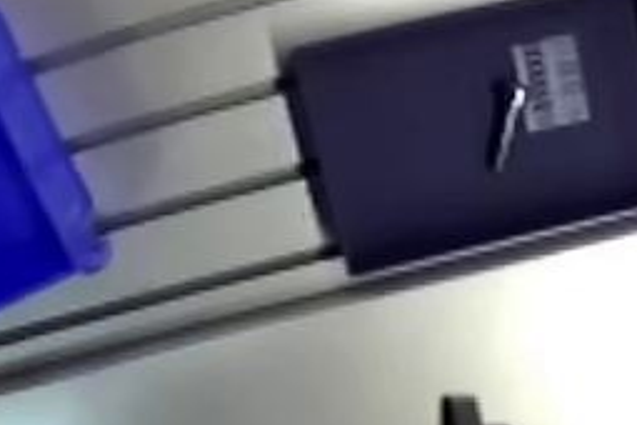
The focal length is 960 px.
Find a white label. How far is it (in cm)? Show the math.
Location: (545, 58)
Edge pixels: (542, 37), (559, 126)
Size in pixels = sqrt((559 - 542)^2 + (126 - 37)^2) = 91 px
True size: about 5.0 cm
Distance = focal length * true size / size in pixels = 960 * 5.0 / 91 = 52.7 cm
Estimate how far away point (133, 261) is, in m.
0.546
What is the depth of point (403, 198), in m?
0.533
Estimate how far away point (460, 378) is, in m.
0.577
